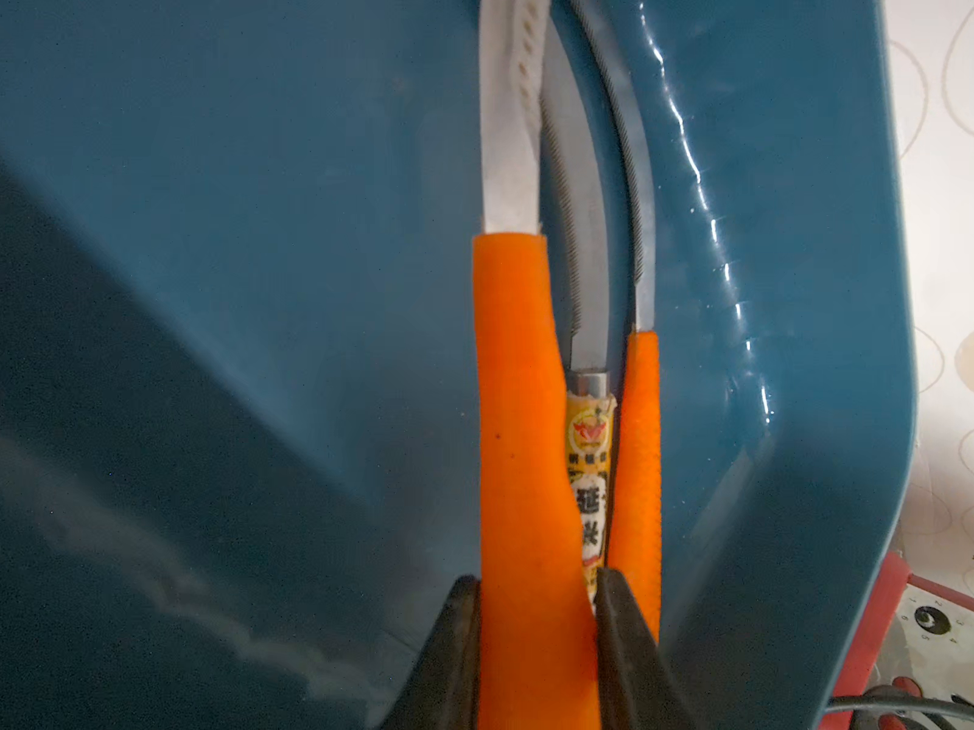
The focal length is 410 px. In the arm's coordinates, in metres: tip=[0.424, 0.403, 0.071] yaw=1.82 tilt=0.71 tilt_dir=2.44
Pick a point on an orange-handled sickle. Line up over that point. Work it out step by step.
Orange-handled sickle: at (538, 632)
Going straight down, the gripper lands at: (460, 519)
Gap right in the image ≈ -0.011 m, ignoring height (the point only appears right of the landing spot because of the viewpoint)
Gap up in the image ≈ 0.006 m, ignoring height (the point only appears below the landing spot because of the viewpoint)
Image right, in the arm's axes = (cos(yaw), sin(yaw)) = (cos(1.82), sin(1.82)) = (-0.247, 0.969)
Image up, in the arm's axes = (-sin(yaw), cos(yaw)) = (-0.969, -0.247)
Move = gap right * image right + gap up * image up = -0.011 * (-0.247, 0.969) + 0.006 * (-0.969, -0.247) = (-0.003, -0.012) m
Target = tip + move = (0.424, 0.403) + (-0.003, -0.012) = (0.421, 0.391) m
Distance to move = sqrt((-0.003)^2 + (-0.012)^2) = 0.012 m
Already lined up (within 0.02 m)? 0.012 < 0.02, so yes
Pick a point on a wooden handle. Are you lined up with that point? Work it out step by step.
Wooden handle: at (635, 528)
Going straight down, the gripper lands at: (460, 519)
Gap right in the image ≈ 0.070 m
Gap up in the image ≈ -0.016 m
Image right, in the arm's axes = (cos(yaw), sin(yaw)) = (cos(1.82), sin(1.82)) = (-0.247, 0.969)
Image up, in the arm's axes = (-sin(yaw), cos(yaw)) = (-0.969, -0.247)
Move = gap right * image right + gap up * image up = 0.070 * (-0.247, 0.969) + (-0.016) * (-0.969, -0.247) = (-0.002, 0.072) m
Target = tip + move = (0.424, 0.403) + (-0.002, 0.072) = (0.422, 0.475) m
Distance to move = sqrt((-0.002)^2 + 0.072^2) = 0.072 m
Lined up (within 0.02 m)? 0.072 >= 0.02, so no
